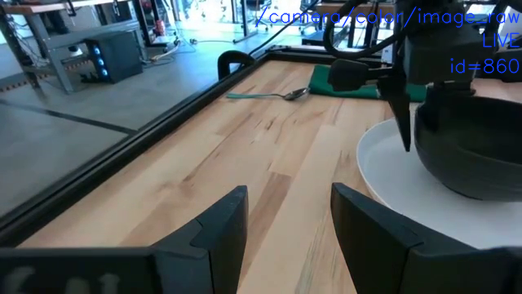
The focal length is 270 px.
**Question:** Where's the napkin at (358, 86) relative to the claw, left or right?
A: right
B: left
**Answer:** A

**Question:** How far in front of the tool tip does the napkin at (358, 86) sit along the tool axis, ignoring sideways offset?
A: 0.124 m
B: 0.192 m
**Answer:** B

